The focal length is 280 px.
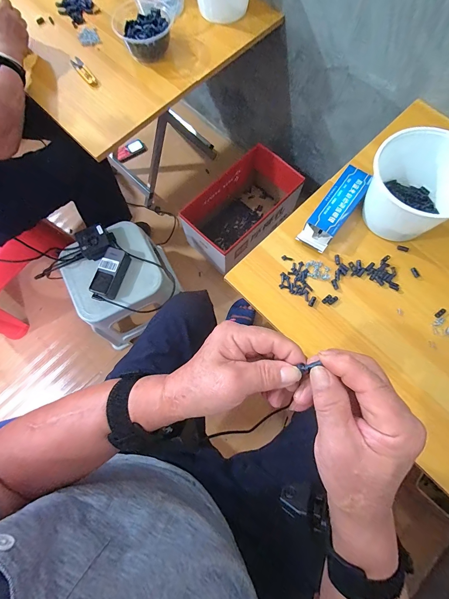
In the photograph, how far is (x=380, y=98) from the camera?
0.674 metres

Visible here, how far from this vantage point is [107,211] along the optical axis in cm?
89.2

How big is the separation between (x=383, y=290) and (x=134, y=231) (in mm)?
664

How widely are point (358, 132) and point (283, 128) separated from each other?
11.82 inches

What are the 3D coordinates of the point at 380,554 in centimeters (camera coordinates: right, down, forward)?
(11.8, 19.3, 21.3)

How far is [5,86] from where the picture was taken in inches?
23.15

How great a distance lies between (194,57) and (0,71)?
1.390 feet

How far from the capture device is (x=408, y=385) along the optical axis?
460mm

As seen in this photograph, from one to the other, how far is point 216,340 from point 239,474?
318 millimetres

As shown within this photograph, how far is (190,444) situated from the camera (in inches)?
17.47

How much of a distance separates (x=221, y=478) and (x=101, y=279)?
55.3cm

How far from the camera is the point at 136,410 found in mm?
252

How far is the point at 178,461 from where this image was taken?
0.407 m

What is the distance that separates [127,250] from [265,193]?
60.1cm

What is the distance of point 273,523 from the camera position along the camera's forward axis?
0.415 m

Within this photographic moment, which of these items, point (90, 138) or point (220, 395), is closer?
point (220, 395)

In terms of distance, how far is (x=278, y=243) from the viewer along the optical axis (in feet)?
1.739

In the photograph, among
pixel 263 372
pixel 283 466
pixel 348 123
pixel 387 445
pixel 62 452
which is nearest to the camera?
pixel 387 445

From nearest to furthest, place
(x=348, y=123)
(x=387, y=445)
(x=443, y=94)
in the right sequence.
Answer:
(x=387, y=445)
(x=443, y=94)
(x=348, y=123)

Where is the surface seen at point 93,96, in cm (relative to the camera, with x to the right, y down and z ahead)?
(-30.6, -47.5, 66.0)

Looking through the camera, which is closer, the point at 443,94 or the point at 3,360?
the point at 443,94

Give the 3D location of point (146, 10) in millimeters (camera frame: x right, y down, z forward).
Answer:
(-190, -705, 686)

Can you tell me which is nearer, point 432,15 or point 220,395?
point 220,395
